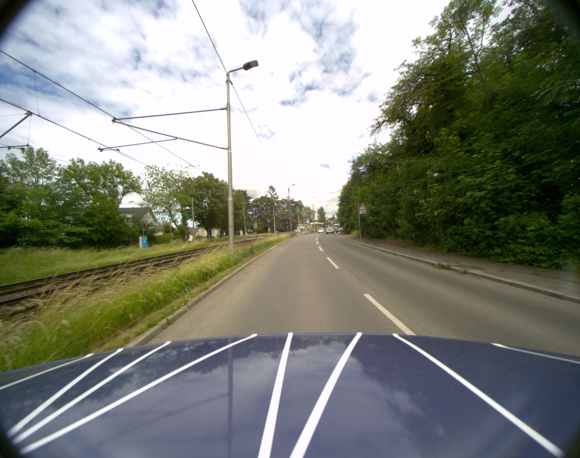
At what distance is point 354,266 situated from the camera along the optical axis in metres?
8.29

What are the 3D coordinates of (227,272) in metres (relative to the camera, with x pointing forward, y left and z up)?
(7.81, 2.46, -1.57)

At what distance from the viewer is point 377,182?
1784 centimetres

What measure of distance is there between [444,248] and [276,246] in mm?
11872

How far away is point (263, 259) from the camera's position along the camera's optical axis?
11280mm

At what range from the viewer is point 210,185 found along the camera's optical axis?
3815 cm

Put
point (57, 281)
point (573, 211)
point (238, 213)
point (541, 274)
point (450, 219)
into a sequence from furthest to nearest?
point (238, 213) → point (57, 281) → point (450, 219) → point (541, 274) → point (573, 211)

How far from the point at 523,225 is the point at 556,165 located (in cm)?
179

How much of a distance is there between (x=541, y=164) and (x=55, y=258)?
24.9 m

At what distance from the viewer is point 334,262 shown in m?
9.61

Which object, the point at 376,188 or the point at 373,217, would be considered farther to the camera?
the point at 373,217

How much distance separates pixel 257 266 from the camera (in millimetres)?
9113

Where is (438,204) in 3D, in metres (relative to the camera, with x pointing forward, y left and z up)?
(9.06, -6.56, 1.17)

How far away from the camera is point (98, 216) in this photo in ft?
99.3

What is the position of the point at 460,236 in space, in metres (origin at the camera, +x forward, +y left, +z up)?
(8.55, -7.10, -0.22)

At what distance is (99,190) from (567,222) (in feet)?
174

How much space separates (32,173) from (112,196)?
9565 millimetres

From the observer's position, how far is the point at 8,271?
1143 cm

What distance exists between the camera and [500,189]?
645 centimetres

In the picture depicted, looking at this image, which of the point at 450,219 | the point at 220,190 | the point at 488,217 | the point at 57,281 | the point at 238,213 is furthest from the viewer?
the point at 238,213

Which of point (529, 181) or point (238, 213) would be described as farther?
point (238, 213)

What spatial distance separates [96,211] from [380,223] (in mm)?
39311

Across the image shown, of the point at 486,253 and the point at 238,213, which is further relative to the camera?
the point at 238,213
